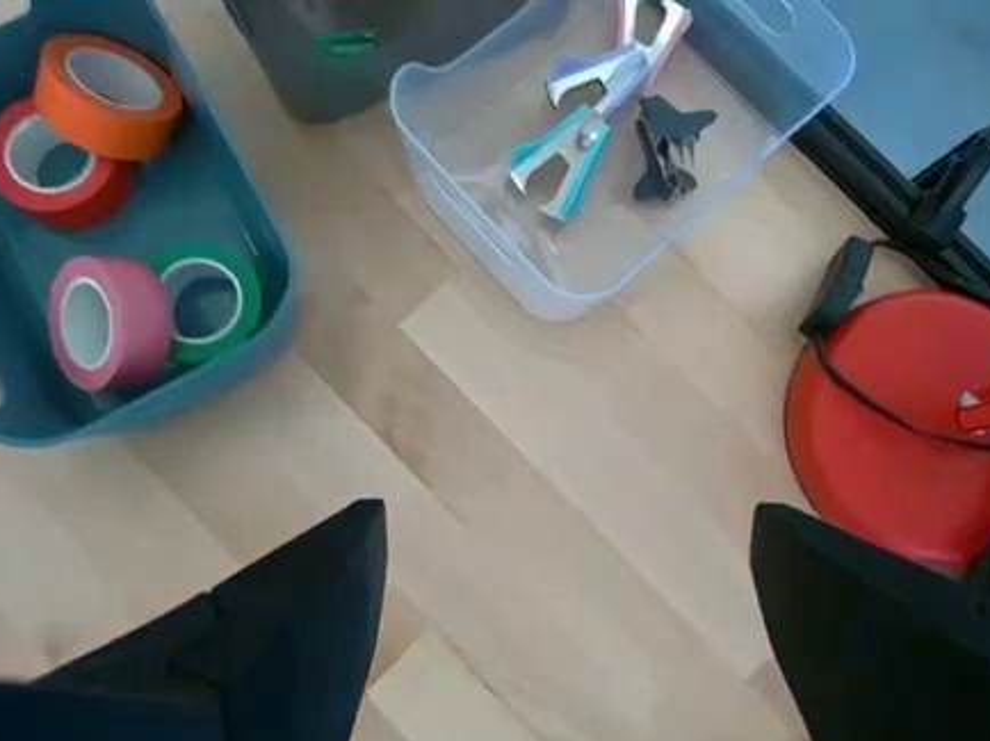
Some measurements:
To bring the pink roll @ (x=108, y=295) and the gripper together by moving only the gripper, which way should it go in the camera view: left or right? Left
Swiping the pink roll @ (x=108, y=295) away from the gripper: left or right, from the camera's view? Left
